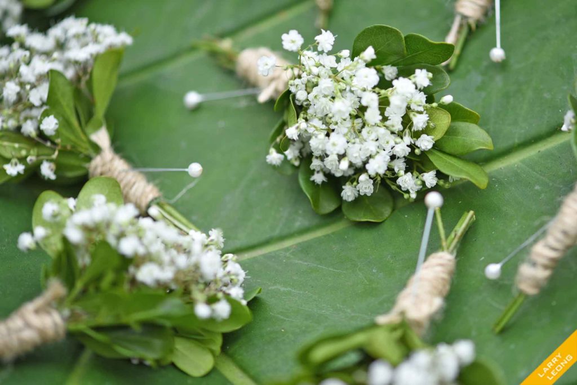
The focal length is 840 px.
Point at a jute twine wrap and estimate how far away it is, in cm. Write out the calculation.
Position in the image: (121, 173)
Edge pixels: (91, 136), (149, 202)
Span in pixels = √((149 - 91)² + (202 - 136)²) = 88 px
Actual span ≈ 2.8 cm
Depth = focal length × actual span / span in pixels = 840 × 2.8 / 88 = 26.7 cm
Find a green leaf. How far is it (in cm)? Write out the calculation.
Position in the image: (65, 112)
Edge pixels: (50, 70), (80, 151)
Span in pixels = √((80 - 50)² + (151 - 70)²) = 86 px
Actual span ≈ 2.7 cm
Depth = focal length × actual span / span in pixels = 840 × 2.7 / 86 = 26.4 cm
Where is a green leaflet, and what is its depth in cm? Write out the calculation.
Position in the image: (458, 168)
Edge pixels: (425, 152), (488, 181)
Span in pixels = √((488 - 425)² + (181 - 152)²) = 69 px
Actual span ≈ 2.0 cm
Depth = focal length × actual span / span in pixels = 840 × 2.0 / 69 = 24.3 cm
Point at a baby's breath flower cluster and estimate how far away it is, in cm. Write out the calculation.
Position in the image: (151, 251)
Edge pixels: (42, 210), (243, 291)
Span in pixels = √((243 - 42)² + (291 - 210)²) = 217 px
Actual span ≈ 5.9 cm
Depth = focal length × actual span / span in pixels = 840 × 5.9 / 217 = 22.8 cm
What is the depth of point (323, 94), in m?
0.24
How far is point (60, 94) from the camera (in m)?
0.26
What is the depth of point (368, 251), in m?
0.26
